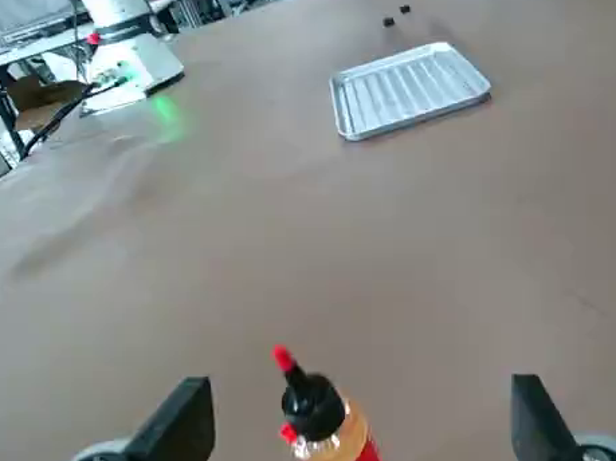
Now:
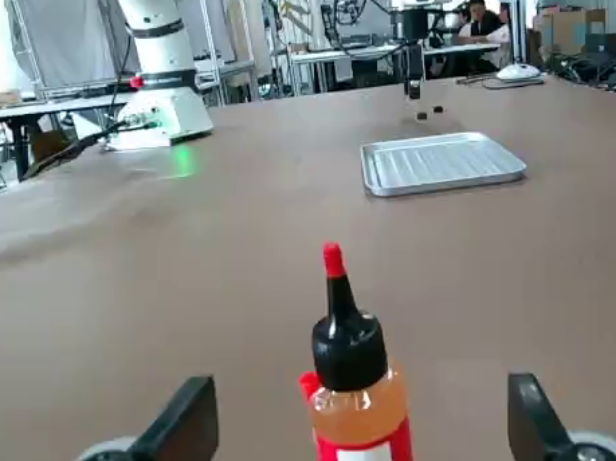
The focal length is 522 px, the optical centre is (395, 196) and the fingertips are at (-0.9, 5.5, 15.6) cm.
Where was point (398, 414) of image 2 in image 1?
[361, 443]
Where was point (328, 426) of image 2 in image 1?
out of view
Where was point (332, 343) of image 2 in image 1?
[297, 415]
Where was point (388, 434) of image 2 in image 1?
out of view
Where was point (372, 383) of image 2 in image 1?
[335, 431]
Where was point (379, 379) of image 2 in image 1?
[340, 426]
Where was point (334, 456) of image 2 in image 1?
out of view
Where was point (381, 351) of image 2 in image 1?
[338, 406]
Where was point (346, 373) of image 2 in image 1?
[313, 431]
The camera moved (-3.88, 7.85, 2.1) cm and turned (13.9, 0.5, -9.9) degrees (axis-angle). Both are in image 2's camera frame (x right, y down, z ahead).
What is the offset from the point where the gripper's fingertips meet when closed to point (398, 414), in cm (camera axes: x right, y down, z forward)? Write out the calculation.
Match in image 1: (361, 443)
Lens distortion: small
Without the rotation = (361, 443) rotated by (-13.9, -0.5, 9.9) degrees = (289, 609)
Shift in y = 609 − 414 = 195 px
Pixels from centre = 609 − 196 = 413 px
Depth = (focal length × move down − pixels from centre × move ahead) ÷ shift = (522 × 7.85 − 413 × 2.1) ÷ 195 = (4097.7 − 867.3) ÷ 195 = 3230.4 ÷ 195 = 16.6 cm
Right of the camera = (x − centre x) × depth ÷ focal length = (398 − 395) × 16.6 ÷ 522 = 0.1 cm
Down from the camera = (y − centre y) × depth ÷ focal length = (414 − 196) × 16.6 ÷ 522 = 6.9 cm
From the fingertips = (right, down, depth) − fingertips = (0.1, 6.9, 16.6) − (-0.9, 5.5, 15.6) = (1.0, 1.4, 1.0) cm
Would the fingertips close on that exact spot? maybe
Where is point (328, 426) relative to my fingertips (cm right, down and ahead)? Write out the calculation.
Match in image 1: out of view, so can't triangulate
Estimated depth ≈ 15.7 cm
Right of the camera = (x − centre x) × depth ÷ focal length = (328 − 395) × 15.7 ÷ 522 = -2.0 cm
Down from the camera = (y − centre y) × depth ÷ focal length = (426 − 196) × 15.7 ÷ 522 = 6.9 cm
From the fingertips = (right, down, depth) − fingertips = (-2.0, 6.9, 15.7) − (-0.9, 5.5, 15.6) = (-1.1, 1.4, 0.1) cm
Would the fingertips close on that exact spot? maybe
